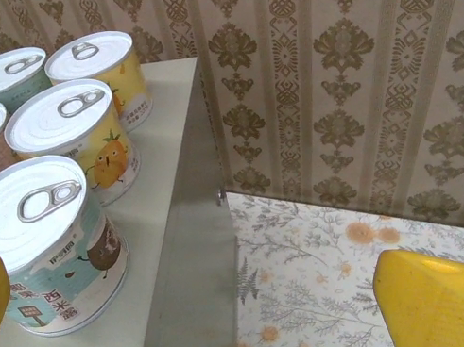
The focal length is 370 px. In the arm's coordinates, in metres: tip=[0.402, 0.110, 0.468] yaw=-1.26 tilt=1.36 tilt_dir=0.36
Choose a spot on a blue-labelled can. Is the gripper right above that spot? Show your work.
Blue-labelled can: at (38, 245)
Where the gripper would land: (219, 342)
Offset right in the picture ≈ -0.079 m
Offset up in the picture ≈ 0.048 m
Picture right, in the arm's axes = (cos(yaw), sin(yaw)) = (cos(-1.26), sin(-1.26)) = (0.306, -0.952)
Picture up, in the arm's axes = (-sin(yaw), cos(yaw)) = (0.952, 0.306)
Move = offset right × picture right + offset up × picture up = -0.079 × (0.306, -0.952) + 0.048 × (0.952, 0.306) = (0.022, 0.090) m
New position = tip + move = (0.402, 0.110) + (0.022, 0.090) = (0.424, 0.200) m
Distance to move = √(0.022² + 0.090²) = 0.093 m
Lined up (within 0.02 m)? 0.093 ≥ 0.02, so no
